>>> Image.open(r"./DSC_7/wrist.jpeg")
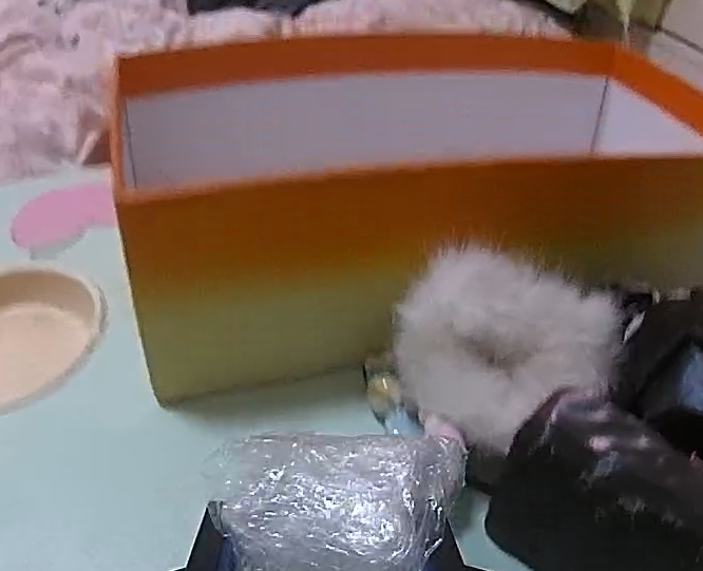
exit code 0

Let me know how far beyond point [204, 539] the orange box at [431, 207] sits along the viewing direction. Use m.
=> ~0.07m
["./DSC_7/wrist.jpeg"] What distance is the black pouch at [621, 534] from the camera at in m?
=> ~0.12m
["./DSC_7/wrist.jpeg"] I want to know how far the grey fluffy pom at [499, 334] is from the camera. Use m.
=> ~0.15m
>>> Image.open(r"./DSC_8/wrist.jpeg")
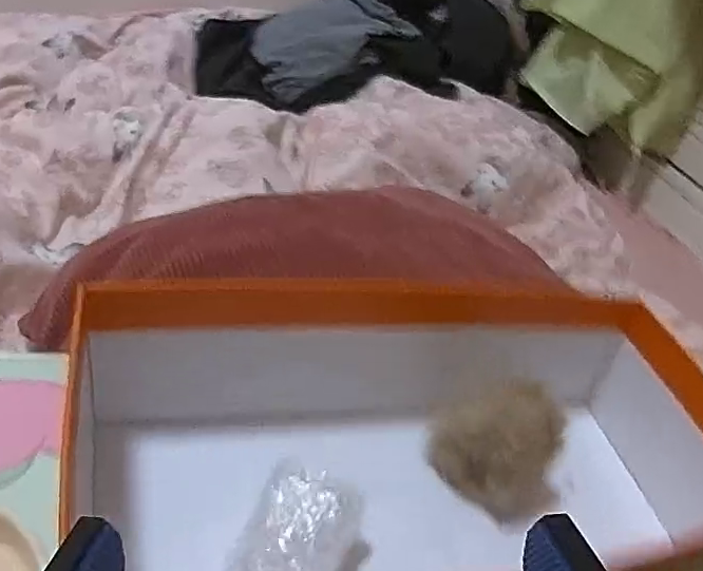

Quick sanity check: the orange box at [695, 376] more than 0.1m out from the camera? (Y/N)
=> Y
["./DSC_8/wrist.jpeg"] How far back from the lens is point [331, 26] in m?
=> ~1.07m
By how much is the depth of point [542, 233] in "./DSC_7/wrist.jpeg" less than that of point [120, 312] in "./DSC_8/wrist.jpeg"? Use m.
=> 0.03m
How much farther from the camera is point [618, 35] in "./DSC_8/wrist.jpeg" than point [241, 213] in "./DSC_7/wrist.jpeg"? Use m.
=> 0.85m
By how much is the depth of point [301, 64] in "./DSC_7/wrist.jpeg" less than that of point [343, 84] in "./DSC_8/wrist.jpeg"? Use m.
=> 0.76m
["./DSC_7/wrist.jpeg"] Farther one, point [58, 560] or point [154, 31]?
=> Point [154, 31]
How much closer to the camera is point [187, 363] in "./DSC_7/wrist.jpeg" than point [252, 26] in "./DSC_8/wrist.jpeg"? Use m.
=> 0.92m
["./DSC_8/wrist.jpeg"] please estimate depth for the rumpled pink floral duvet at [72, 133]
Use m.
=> ~0.64m
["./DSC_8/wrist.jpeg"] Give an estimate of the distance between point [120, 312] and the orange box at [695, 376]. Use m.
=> ~0.23m
